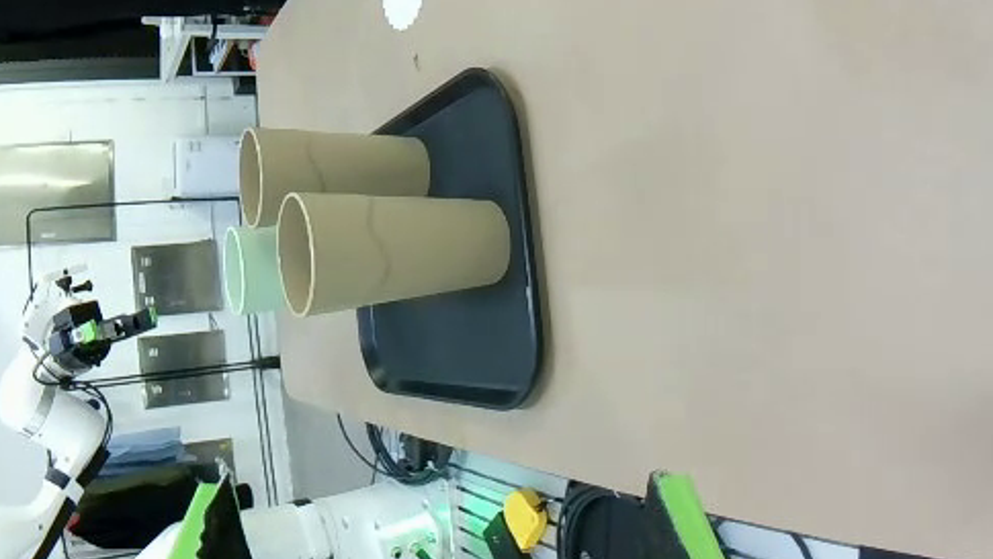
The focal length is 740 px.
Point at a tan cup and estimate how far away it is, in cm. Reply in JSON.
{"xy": [285, 162], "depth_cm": 58.3}
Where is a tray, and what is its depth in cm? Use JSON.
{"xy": [461, 347], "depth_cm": 62.2}
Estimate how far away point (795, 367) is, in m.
0.330
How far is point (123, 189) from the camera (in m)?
4.049
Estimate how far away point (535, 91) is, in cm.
50.6
